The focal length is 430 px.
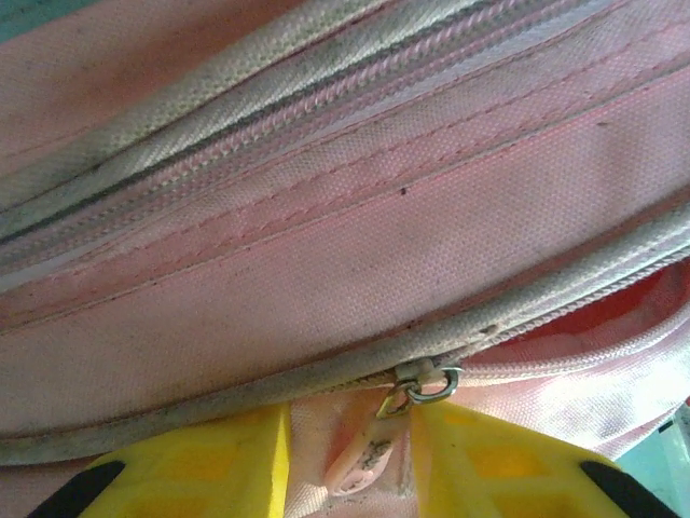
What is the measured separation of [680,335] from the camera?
0.102 meters

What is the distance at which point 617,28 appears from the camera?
0.071 m

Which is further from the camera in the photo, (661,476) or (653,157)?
(661,476)

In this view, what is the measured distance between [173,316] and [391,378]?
4.3 centimetres

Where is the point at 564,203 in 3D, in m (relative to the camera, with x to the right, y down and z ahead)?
(0.039, -0.010, 0.074)

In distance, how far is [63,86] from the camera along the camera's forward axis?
0.078 meters

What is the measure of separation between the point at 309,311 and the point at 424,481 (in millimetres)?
41

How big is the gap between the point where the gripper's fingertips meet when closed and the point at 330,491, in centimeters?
1.9

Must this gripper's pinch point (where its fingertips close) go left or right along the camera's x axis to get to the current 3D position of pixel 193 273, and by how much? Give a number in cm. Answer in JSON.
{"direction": "left", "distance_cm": 2.9}

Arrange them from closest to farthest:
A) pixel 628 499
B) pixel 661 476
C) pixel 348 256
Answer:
pixel 628 499
pixel 348 256
pixel 661 476

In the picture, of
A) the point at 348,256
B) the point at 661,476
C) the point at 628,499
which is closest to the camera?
the point at 628,499

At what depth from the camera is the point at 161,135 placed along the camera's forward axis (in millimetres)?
73

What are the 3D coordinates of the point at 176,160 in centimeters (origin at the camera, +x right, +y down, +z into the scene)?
(-2.9, -1.8, 7.5)

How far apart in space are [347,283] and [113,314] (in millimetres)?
45

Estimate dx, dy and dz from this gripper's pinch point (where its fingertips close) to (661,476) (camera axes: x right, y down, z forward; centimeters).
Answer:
(22.2, 11.7, 20.4)

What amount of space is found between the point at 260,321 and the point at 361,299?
0.063 feet

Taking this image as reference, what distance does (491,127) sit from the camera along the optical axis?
0.242ft

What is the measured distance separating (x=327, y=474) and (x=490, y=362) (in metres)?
0.044

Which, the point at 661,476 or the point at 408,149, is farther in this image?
the point at 661,476

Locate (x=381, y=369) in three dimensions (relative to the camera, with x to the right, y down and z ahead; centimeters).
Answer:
(0.7, 2.0, 7.9)

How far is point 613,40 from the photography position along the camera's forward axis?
0.071 meters

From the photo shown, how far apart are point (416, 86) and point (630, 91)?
3.6cm

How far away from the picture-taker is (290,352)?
80mm

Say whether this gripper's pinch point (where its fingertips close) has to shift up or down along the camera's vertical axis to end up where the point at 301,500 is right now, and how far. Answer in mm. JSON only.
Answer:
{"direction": "down", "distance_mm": 20}

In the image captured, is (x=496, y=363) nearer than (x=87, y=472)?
No

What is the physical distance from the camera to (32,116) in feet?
0.257

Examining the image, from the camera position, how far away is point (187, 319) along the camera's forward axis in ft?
0.263
